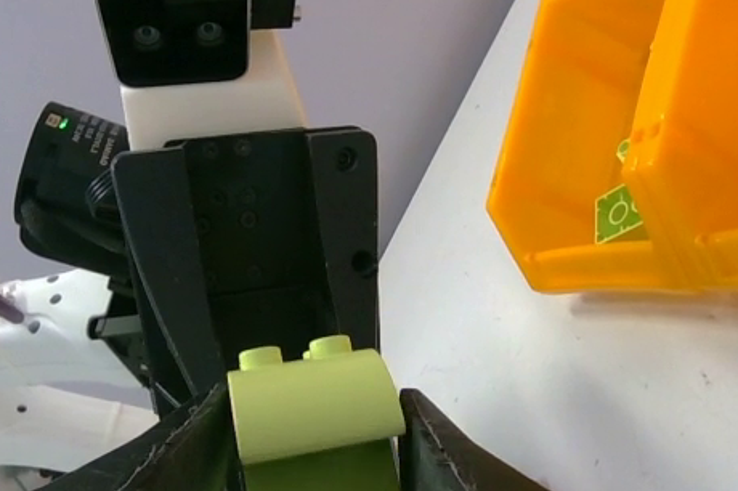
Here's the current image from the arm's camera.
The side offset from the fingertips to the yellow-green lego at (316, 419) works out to 0.002 metres right.
